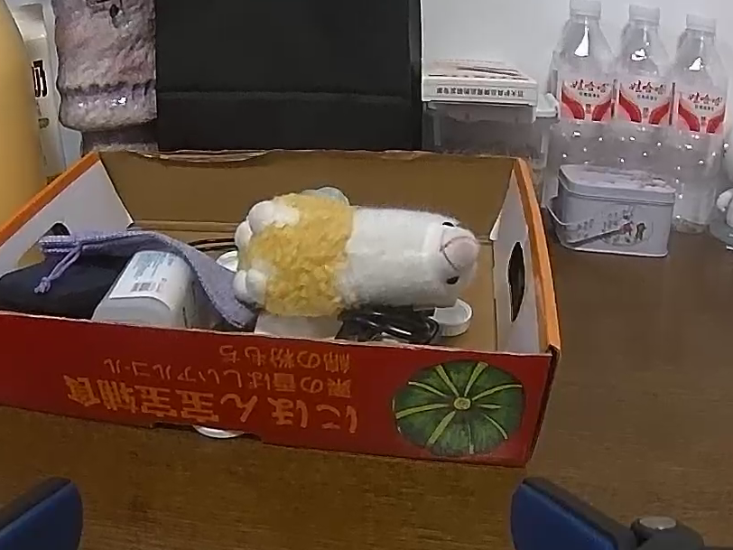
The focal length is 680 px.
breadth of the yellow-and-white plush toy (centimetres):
5
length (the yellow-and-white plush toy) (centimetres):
12
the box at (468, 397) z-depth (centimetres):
29
